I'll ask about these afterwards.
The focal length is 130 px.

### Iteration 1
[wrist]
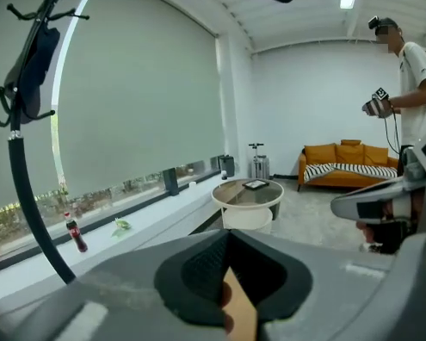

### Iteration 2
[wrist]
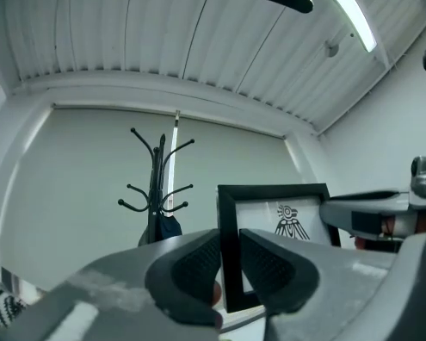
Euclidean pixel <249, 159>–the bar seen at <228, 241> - 58 in
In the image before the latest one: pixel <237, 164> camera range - 71 in
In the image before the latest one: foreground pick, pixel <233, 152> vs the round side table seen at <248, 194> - The round side table seen at <248, 194>
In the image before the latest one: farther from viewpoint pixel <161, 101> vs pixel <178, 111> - Pixel <178, 111>
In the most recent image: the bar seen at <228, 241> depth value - 4 in
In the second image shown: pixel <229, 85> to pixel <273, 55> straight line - 26 in
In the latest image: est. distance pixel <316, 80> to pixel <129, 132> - 102 in
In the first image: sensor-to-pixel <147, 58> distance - 33 in
